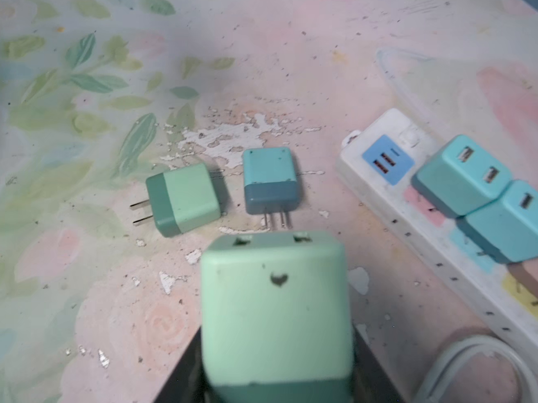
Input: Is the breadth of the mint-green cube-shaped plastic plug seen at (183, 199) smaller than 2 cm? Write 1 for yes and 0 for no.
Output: 0
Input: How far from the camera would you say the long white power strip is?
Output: around 19.3 cm
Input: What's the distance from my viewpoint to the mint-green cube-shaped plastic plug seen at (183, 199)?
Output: around 20.2 cm
